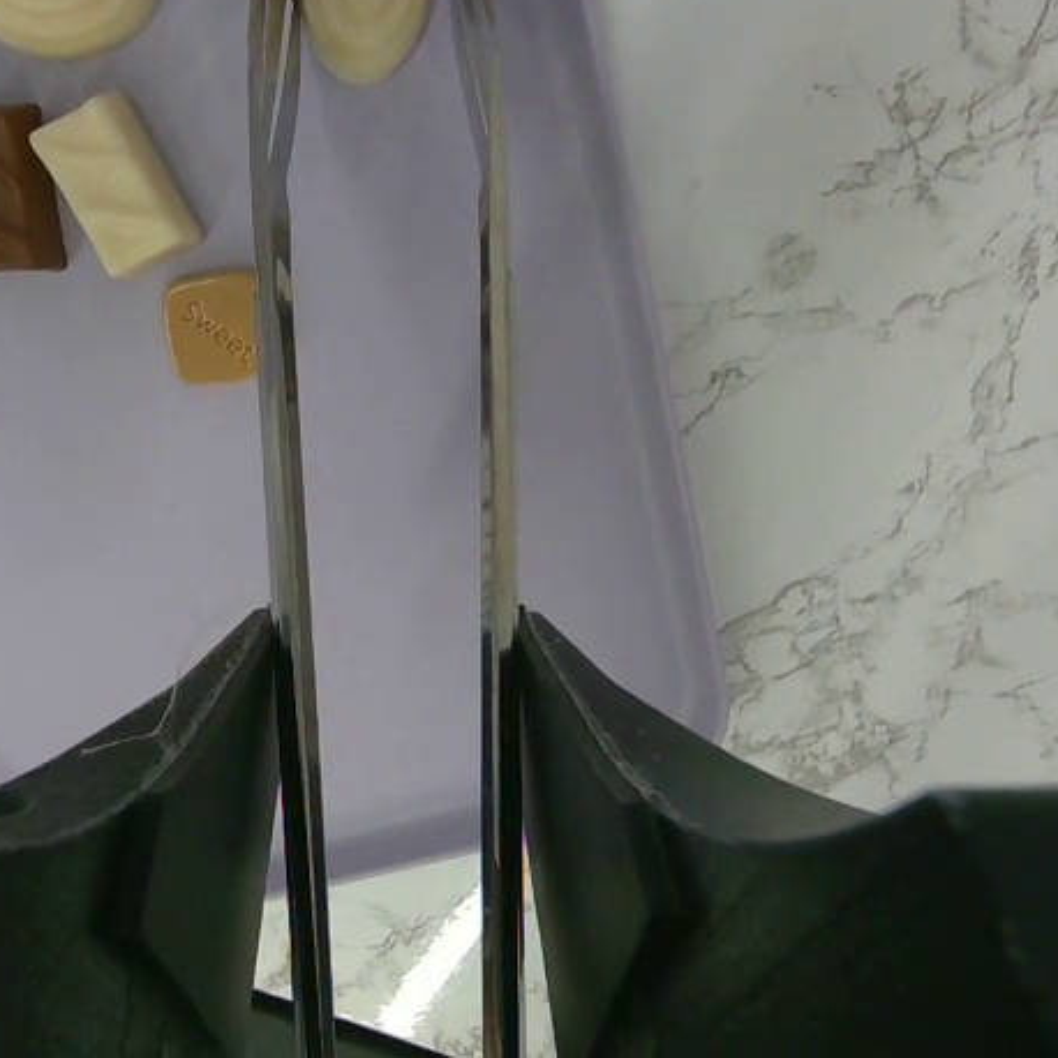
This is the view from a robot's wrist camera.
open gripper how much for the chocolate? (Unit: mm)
~22 mm
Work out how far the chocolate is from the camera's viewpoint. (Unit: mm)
~190 mm
